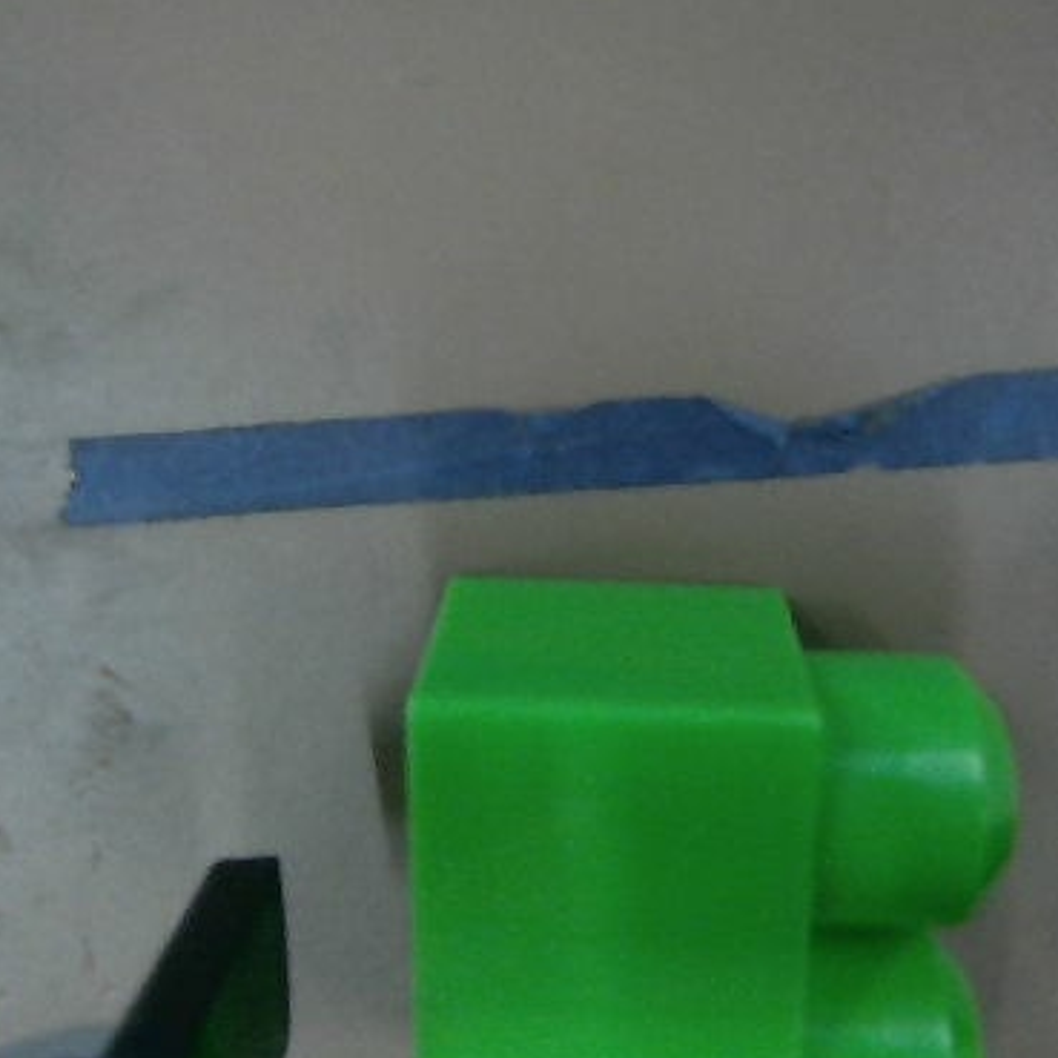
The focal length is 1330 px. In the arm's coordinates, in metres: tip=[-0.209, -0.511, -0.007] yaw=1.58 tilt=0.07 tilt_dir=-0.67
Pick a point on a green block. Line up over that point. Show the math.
Green block: pixel (660, 847)
Spot straight below the gripper: (677, 884)
Gap right in the picture ≈ -0.002 m
Gap up in the picture ≈ 0.023 m
Picture right, in the arm's axes = (cos(yaw), sin(yaw)) = (cos(1.58), sin(1.58)) = (-0.009, 1.000)
Picture up, in the arm's axes = (-sin(yaw), cos(yaw)) = (-1.000, -0.009)
Move = gap right · picture right + gap up · picture up = -0.002 · (-0.009, 1.000) + 0.023 · (-1.000, -0.009) = (-0.023, -0.002) m
Target = tip + move = (-0.209, -0.511) + (-0.023, -0.002) = (-0.232, -0.513) m
Distance to move = √((-0.023)² + (-0.002)²) = 0.023 m
Lined up to begin with (within 0.02 m)? 0.023 ≥ 0.02, so no
